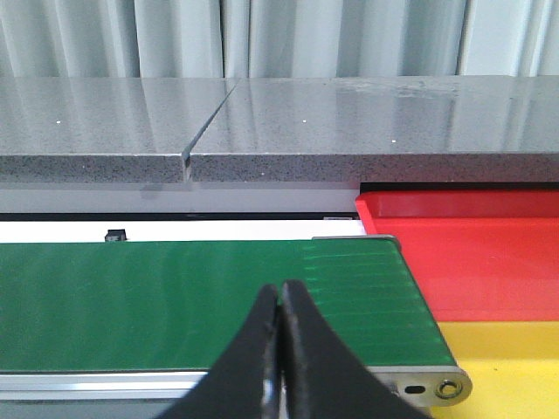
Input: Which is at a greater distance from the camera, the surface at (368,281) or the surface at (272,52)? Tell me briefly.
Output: It would be the surface at (272,52).
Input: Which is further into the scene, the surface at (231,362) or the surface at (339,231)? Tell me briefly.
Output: The surface at (339,231) is farther.
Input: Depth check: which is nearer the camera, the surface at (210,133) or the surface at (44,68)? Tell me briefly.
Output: Looks like the surface at (210,133).
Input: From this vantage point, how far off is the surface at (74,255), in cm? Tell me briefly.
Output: I'd estimate 35.7 cm.
